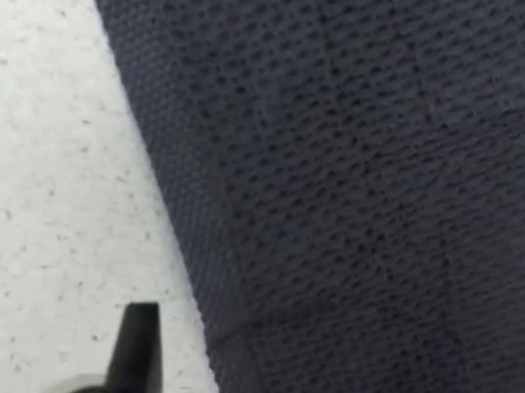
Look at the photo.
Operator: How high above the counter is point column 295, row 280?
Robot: Its height is 0.0 cm.
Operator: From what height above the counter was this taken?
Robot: The camera is at 22.4 cm.
